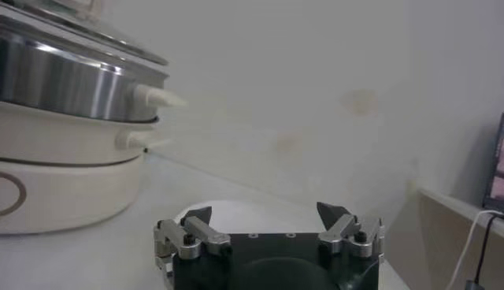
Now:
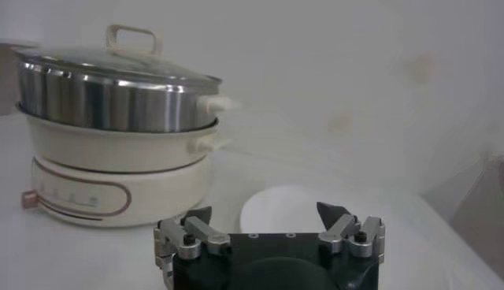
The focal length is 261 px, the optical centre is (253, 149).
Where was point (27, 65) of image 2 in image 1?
out of view
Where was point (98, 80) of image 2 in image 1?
[5, 36]
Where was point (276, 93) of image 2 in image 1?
[225, 106]
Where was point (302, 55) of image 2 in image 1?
[255, 72]
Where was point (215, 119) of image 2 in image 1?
[155, 117]
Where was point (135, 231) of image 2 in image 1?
[28, 239]
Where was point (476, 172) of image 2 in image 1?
[399, 202]
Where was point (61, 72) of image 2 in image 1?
out of view
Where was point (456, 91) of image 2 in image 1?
[388, 127]
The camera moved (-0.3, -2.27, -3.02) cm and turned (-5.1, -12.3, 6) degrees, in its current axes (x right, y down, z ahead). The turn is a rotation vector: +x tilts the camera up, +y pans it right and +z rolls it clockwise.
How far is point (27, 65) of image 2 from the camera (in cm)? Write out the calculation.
Match in image 1: out of view, so can't triangulate
Depth ≈ 29.5 cm
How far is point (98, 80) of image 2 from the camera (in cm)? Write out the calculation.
Match in image 1: (5, 36)
Lens distortion: small
With the camera's turn undone = (5, 36) rotated by (5.1, 12.3, -6) degrees = (79, 49)
Disparity in y = 49 - 80 = -31 px
Pixels from centre = 49 - 149 = -100 px
Depth = (focal length · move down - pixels from centre · move ahead) / disparity = (261 · (-2.27) - (-100) · (-3.02)) / (-31) = (-592.47 - 302) / (-31) = -894.47 / (-31) = 28.9 cm
